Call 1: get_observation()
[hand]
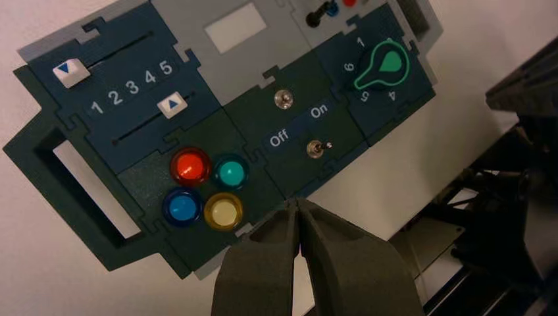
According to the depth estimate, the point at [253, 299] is 69 millimeters from the camera.
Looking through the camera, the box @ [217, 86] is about 239 millimeters away.
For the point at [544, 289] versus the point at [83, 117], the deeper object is the point at [544, 289].
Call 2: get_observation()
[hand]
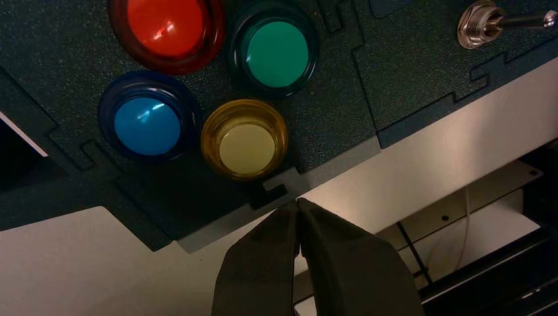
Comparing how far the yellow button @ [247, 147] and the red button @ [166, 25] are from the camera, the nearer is the red button.
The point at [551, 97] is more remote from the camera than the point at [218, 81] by 148 millimeters.
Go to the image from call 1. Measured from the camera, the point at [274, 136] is 254 millimeters away.
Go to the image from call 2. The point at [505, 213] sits 426 millimeters from the camera.
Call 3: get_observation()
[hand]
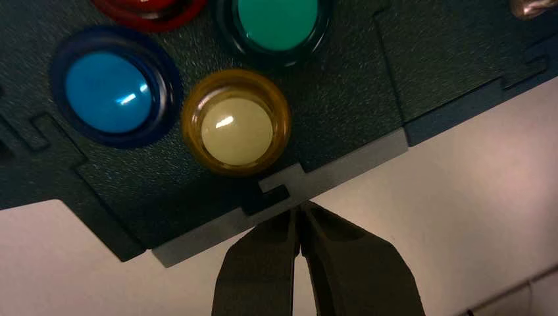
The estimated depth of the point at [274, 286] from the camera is 70 millimeters.
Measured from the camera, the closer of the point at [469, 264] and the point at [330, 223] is the point at [330, 223].
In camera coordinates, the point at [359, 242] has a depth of 88 millimeters.
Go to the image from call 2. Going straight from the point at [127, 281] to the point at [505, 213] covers 506 millimeters.
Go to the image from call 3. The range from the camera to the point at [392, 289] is 70 millimeters.
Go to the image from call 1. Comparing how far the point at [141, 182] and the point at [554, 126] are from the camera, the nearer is the point at [141, 182].
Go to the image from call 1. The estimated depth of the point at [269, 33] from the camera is 250 millimeters.
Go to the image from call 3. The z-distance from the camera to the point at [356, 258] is 79 millimeters.
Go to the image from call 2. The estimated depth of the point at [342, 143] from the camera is 120 millimeters.
